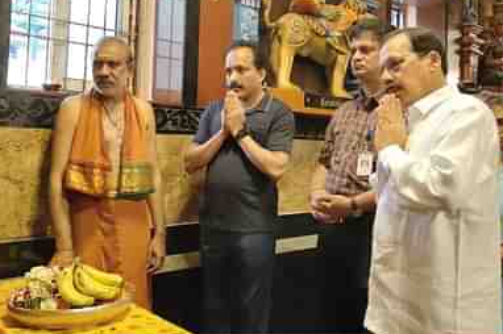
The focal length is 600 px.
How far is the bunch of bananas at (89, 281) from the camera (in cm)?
180.9
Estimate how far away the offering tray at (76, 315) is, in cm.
177.9
